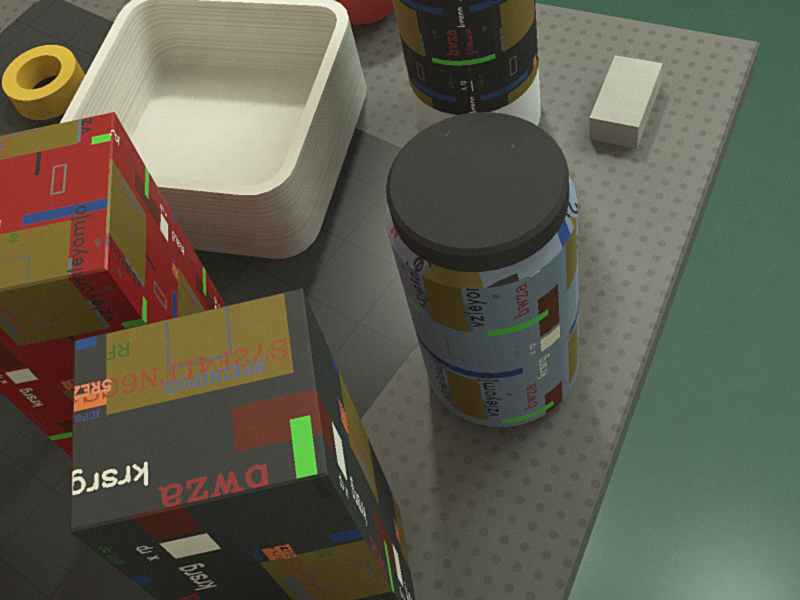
i need the depth for the bin at [234, 113]
[inches] No need to be exact. Tell me briefly. The bin at [234, 113] sits about 25 inches away.
i need the depth for the block at [625, 101]
[inches] No need to be exact. Tell me briefly. The block at [625, 101] sits about 23 inches away.
i need the depth for the jar at [489, 264]
[inches] No need to be exact. Tell me briefly. The jar at [489, 264] sits about 15 inches away.
i need the depth for the spot at pixel [405, 235]
[inches] No need to be exact. Tell me briefly. The spot at pixel [405, 235] sits about 15 inches away.
i need the depth for the spot at pixel [639, 597]
[inches] No need to be exact. Tell me briefly. The spot at pixel [639, 597] sits about 44 inches away.
i need the depth for the spot at pixel [401, 568]
[inches] No need to be exact. Tell me briefly. The spot at pixel [401, 568] sits about 17 inches away.
